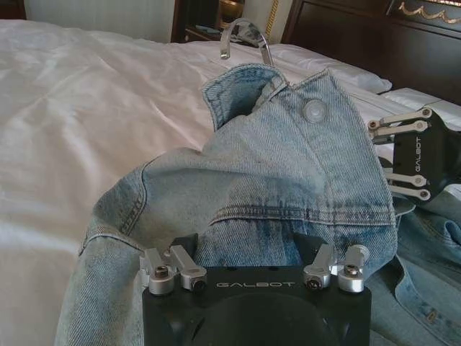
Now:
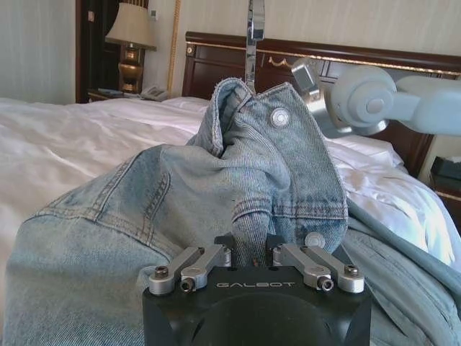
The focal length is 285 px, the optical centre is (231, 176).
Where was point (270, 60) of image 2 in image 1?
[401, 7]
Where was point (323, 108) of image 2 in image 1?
out of view
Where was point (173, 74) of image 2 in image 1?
[276, 15]
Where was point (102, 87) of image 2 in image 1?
[200, 24]
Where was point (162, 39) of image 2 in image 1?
out of view
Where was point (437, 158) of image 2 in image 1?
out of view
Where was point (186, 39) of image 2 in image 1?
out of view
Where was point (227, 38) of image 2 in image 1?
out of view
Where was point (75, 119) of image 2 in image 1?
[176, 63]
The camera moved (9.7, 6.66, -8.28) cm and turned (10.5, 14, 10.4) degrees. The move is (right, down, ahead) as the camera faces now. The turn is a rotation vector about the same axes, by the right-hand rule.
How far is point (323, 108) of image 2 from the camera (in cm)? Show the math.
Match in image 1: out of view, so can't triangulate
Estimated depth ≈ 45.0 cm
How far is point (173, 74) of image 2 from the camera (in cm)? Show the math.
Match in image 1: (276, 15)
Lens distortion: small
Without the rotation = (276, 15) rotated by (-10.5, -14, -10.4) degrees = (182, 79)
Disparity in x = 182 - 173 = 9 px, too small to triangulate
Estimated depth ≈ 261.6 cm
